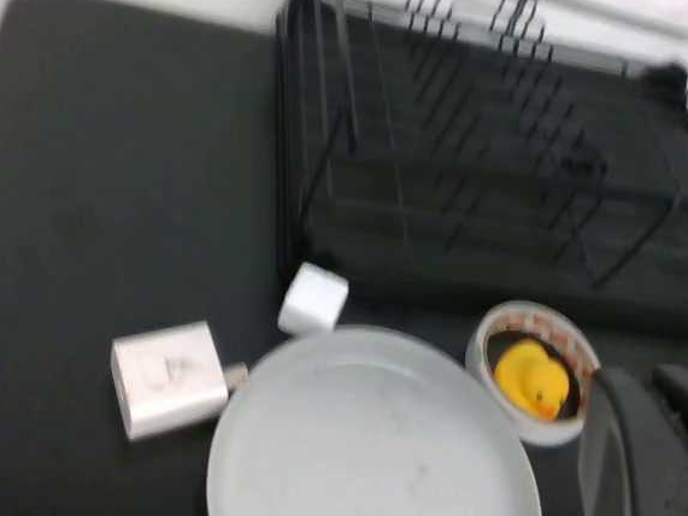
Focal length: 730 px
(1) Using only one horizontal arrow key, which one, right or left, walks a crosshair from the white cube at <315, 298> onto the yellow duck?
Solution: Right
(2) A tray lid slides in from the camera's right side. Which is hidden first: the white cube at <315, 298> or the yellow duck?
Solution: The yellow duck
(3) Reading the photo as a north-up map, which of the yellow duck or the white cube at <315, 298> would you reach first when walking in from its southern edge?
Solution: The yellow duck
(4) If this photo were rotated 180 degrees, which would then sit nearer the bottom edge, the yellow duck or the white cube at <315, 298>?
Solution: The white cube
